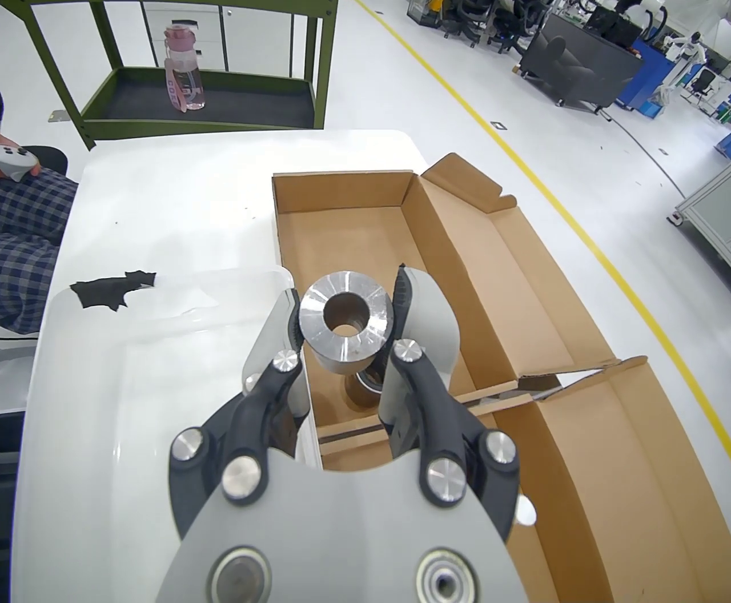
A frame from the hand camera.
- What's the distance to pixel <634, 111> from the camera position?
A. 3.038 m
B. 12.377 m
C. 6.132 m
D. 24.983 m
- A
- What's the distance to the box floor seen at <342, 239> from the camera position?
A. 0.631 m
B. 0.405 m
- B
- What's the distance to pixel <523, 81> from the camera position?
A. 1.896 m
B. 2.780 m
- B
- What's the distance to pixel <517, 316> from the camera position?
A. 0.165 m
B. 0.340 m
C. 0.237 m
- B
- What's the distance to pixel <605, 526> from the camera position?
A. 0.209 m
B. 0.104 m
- A
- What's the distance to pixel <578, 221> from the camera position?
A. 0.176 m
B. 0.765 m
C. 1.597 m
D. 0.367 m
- C
